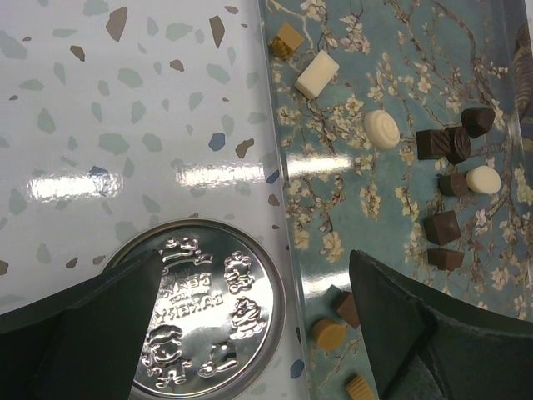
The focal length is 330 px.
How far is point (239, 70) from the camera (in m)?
0.263
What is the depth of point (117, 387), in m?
0.105
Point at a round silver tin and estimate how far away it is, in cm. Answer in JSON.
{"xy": [213, 335], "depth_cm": 24.5}
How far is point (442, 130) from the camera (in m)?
0.297
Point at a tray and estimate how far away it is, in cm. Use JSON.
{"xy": [419, 60], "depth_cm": 31.4}
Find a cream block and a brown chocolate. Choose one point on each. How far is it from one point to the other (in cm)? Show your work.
Cream block: at (317, 75), depth ≈ 26.2 cm
Brown chocolate: at (441, 227), depth ≈ 28.9 cm
Difference in the image plane ≈ 17.0 cm
Depth difference = 28.9 - 26.2 = 2.7 cm
Distance = √(difference in the image plane² + depth difference²) = √(17.0² + 2.7²) = 17.2 cm
